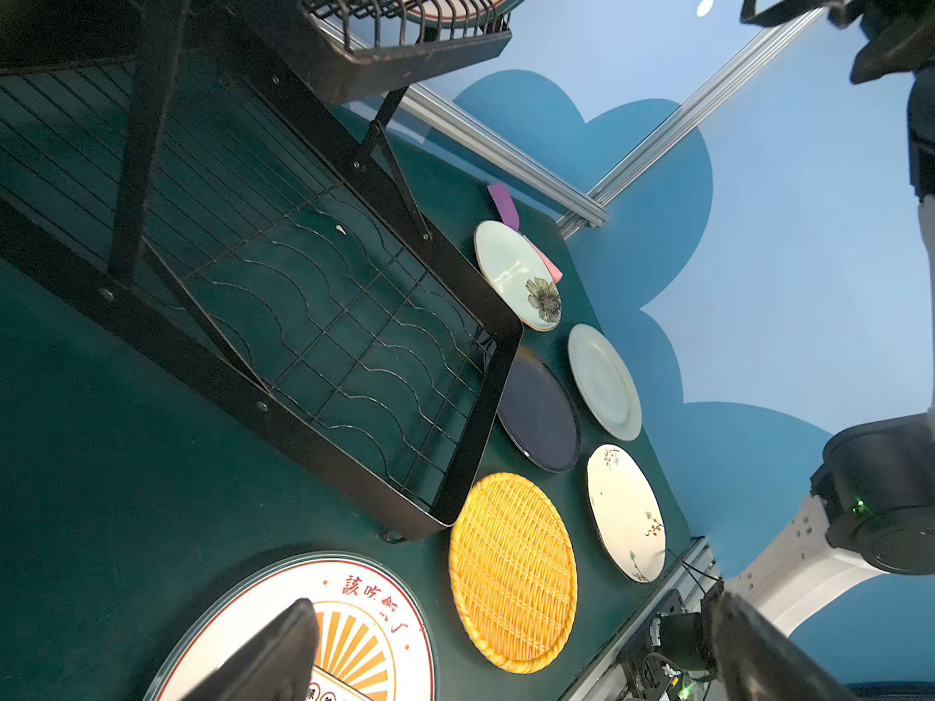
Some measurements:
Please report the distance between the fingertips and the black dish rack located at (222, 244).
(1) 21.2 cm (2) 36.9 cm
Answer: (2) 36.9 cm
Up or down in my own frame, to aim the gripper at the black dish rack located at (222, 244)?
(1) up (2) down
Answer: (1) up
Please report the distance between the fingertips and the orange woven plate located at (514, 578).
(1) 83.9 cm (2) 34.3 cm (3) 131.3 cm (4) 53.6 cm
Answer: (2) 34.3 cm
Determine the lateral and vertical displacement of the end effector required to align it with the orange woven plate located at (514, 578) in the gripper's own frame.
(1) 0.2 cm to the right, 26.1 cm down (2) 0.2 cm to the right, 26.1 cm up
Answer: (1) 0.2 cm to the right, 26.1 cm down
